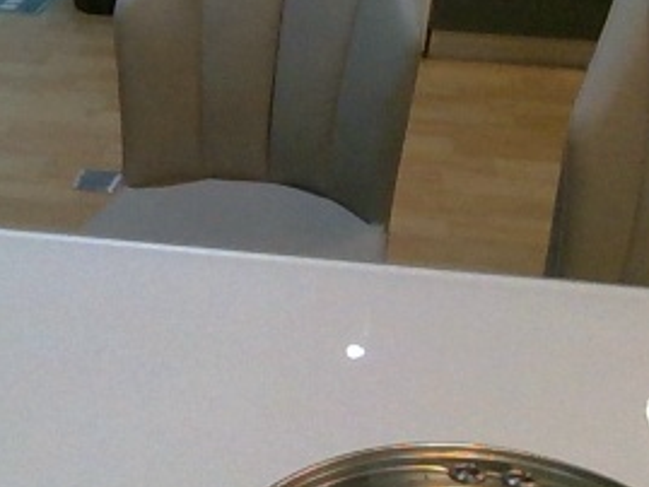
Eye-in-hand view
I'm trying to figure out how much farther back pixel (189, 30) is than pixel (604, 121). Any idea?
1.2 feet.

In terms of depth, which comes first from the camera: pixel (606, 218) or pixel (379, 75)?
Pixel (606, 218).

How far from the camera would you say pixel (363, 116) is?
4.9 feet.

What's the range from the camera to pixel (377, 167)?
4.9 feet.

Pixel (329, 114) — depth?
5.1 feet.

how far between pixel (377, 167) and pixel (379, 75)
0.5 feet.

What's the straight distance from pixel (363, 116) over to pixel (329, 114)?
0.3 feet.

